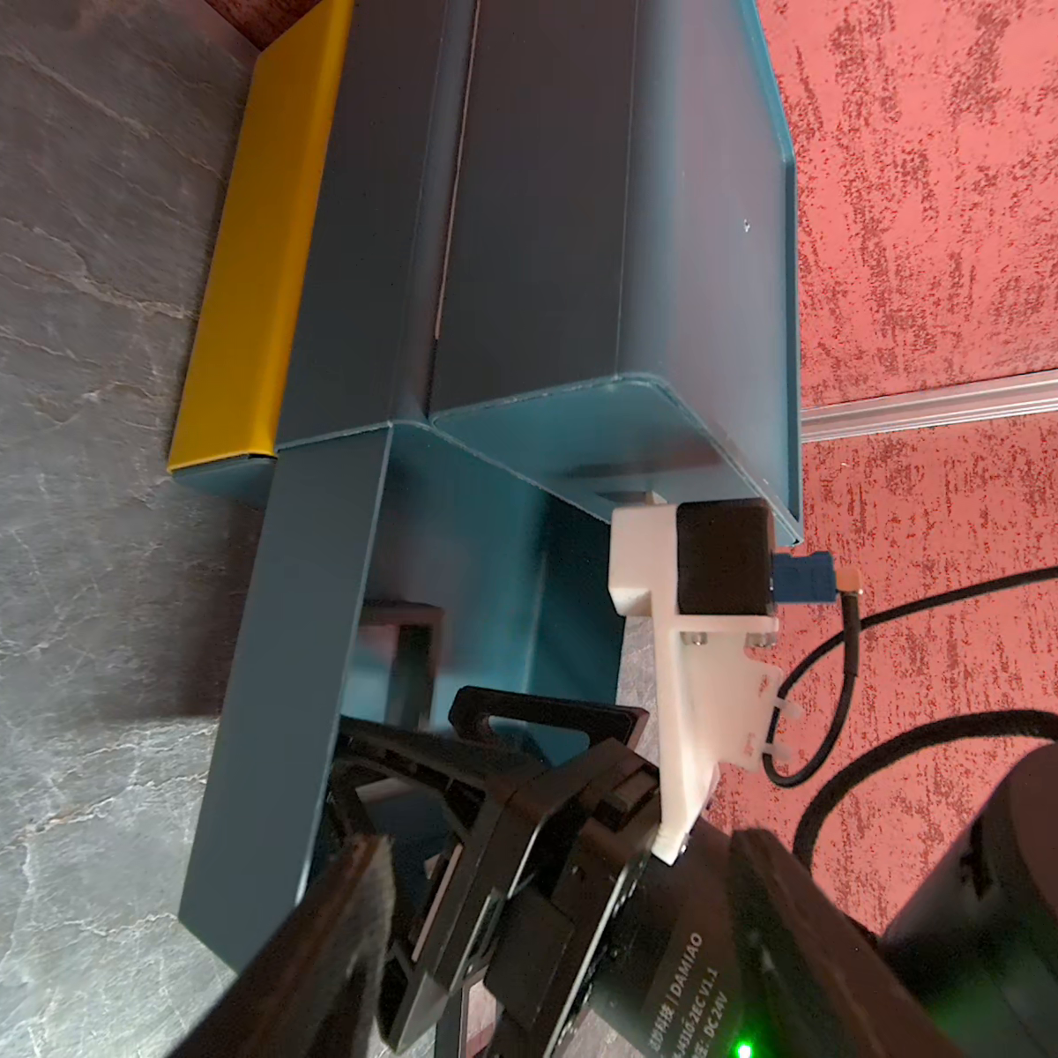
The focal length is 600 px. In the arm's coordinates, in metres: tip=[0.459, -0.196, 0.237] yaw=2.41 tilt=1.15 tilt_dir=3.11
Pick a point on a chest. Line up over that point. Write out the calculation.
Chest: at (546, 230)
Going straight down, the gripper lands at: (10, 736)
Offset right in the picture ≈ 0.037 m
Offset up in the picture ≈ 0.134 m
Picture right, in the arm's axes = (cos(yaw), sin(yaw)) = (cos(2.41), sin(2.41)) = (-0.744, 0.668)
Picture up, in the arm's axes = (-sin(yaw), cos(yaw)) = (-0.668, -0.744)
Move = offset right × picture right + offset up × picture up = 0.037 × (-0.744, 0.668) + 0.134 × (-0.668, -0.744) = (-0.117, -0.075) m
Target = tip + move = (0.459, -0.196) + (-0.117, -0.075) = (0.342, -0.271) m
Distance to move = √((-0.117)² + (-0.075)²) = 0.139 m
Lined up to begin with (within 0.02 m)? 0.139 ≥ 0.02, so no
